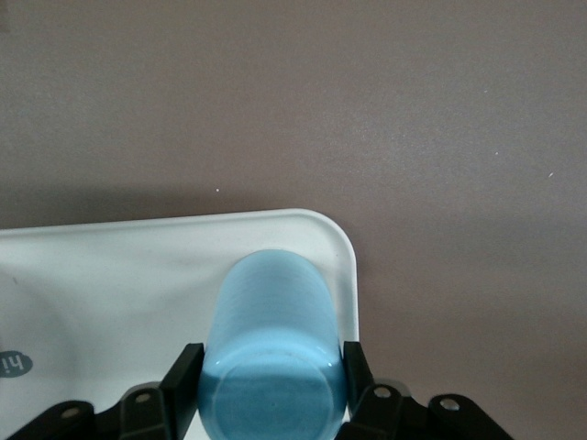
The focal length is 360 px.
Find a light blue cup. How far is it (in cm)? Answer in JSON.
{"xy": [271, 348], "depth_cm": 12.8}
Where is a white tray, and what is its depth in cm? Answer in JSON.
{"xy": [111, 276], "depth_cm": 19.8}
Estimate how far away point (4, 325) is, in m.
0.196
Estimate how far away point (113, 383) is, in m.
0.206
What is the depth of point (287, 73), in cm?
19.2
